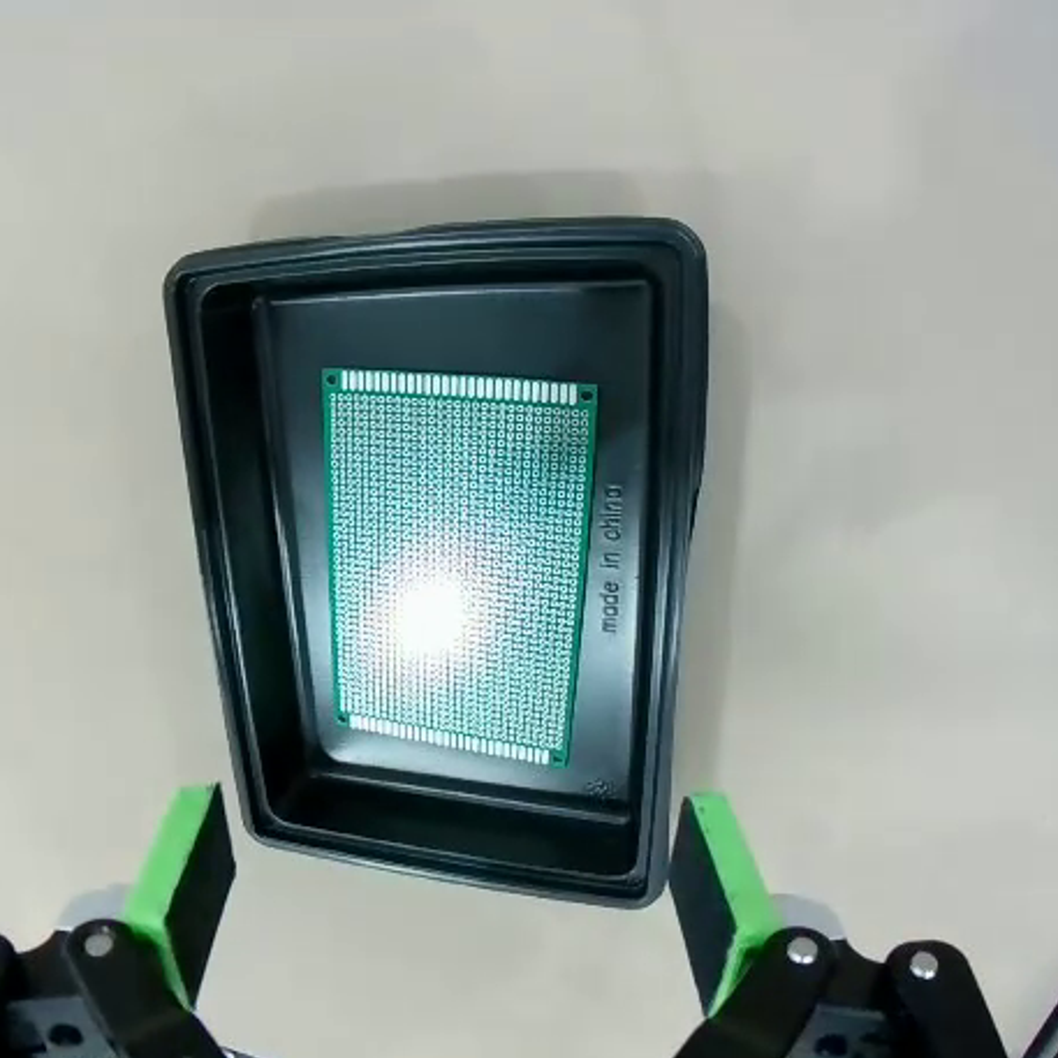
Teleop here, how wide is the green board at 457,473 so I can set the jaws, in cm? I'd put it at 8.0 centimetres.
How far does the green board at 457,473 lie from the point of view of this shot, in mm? 236 millimetres from the camera.
